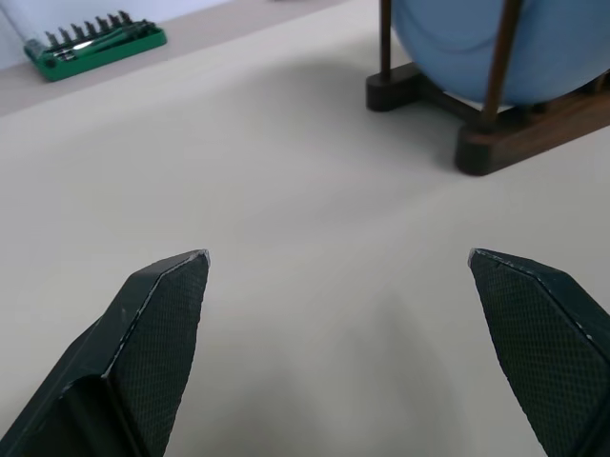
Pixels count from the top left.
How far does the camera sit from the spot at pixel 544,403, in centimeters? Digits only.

7.0

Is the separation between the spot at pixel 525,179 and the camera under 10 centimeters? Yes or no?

No.

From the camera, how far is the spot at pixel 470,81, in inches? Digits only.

7.8

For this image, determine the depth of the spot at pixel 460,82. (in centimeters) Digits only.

20.4

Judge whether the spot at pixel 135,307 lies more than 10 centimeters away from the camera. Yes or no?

No.

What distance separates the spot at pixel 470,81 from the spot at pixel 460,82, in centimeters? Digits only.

0.7

